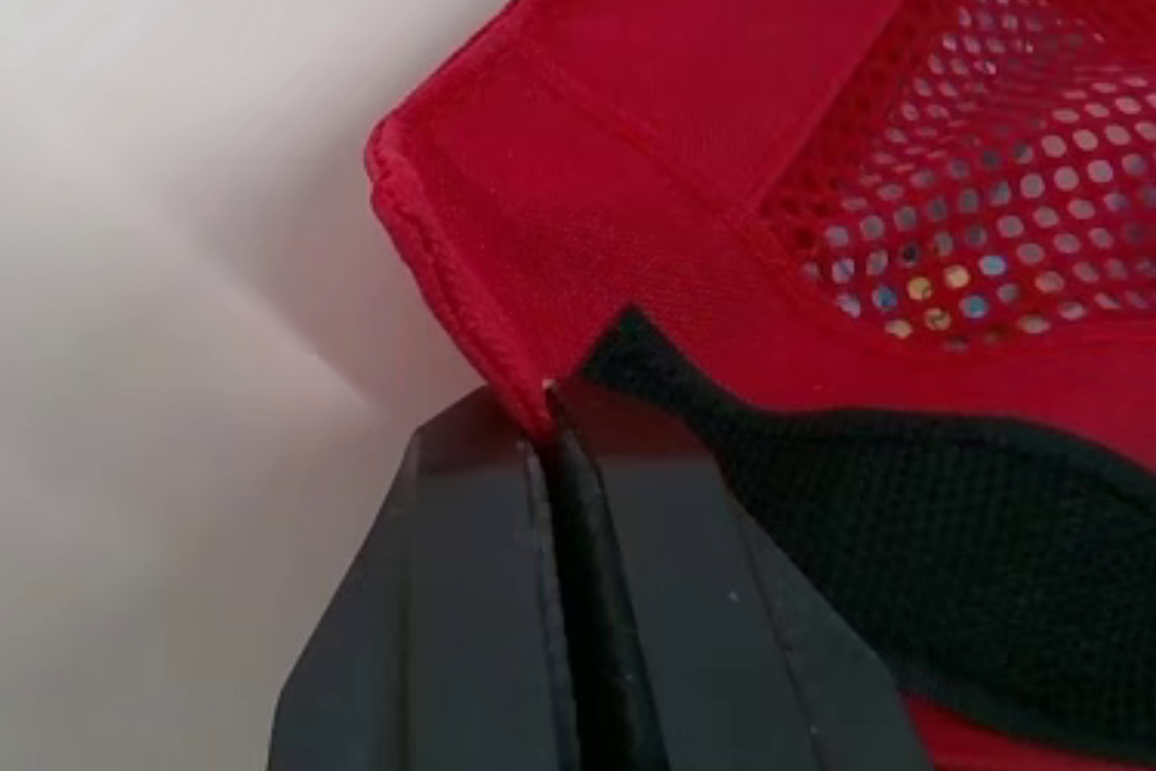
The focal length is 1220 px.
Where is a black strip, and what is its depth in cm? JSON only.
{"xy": [1037, 584], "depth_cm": 9.9}
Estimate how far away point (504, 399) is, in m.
0.087
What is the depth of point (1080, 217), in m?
0.129
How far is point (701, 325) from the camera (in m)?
0.111
